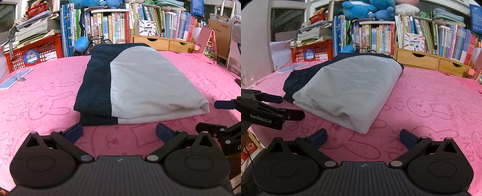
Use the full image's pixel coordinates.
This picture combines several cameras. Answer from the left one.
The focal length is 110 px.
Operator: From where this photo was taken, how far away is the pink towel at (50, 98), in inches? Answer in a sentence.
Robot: Seen from the camera, the pink towel at (50, 98) lies at a depth of 8.3 in.
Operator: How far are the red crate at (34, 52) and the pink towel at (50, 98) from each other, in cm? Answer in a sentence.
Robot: The distance of the red crate at (34, 52) from the pink towel at (50, 98) is about 40.7 cm.
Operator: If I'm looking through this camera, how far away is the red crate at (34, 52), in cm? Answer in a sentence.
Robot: The range from the camera to the red crate at (34, 52) is 40.7 cm.
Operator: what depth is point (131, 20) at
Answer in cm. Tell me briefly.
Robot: The depth of point (131, 20) is 53.2 cm.
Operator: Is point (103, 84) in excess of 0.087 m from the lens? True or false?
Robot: True
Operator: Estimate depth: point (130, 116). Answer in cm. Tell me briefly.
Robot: The camera sees point (130, 116) at a depth of 15.2 cm.
